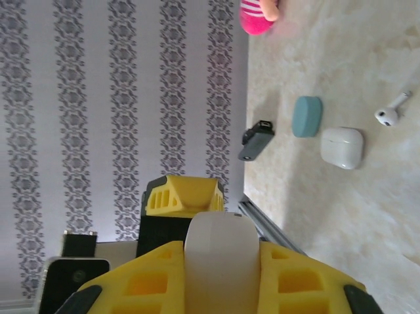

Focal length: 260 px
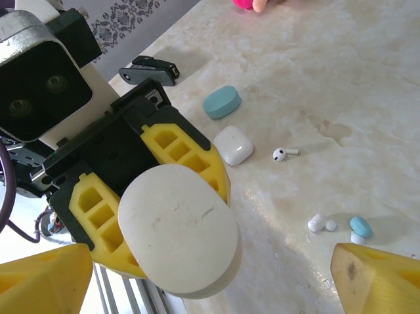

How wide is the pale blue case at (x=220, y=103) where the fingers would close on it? 56 millimetres.
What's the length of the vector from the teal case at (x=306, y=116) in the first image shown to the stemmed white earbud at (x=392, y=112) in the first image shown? 126 millimetres.
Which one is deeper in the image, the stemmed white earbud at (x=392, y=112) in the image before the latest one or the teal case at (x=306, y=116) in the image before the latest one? The teal case.
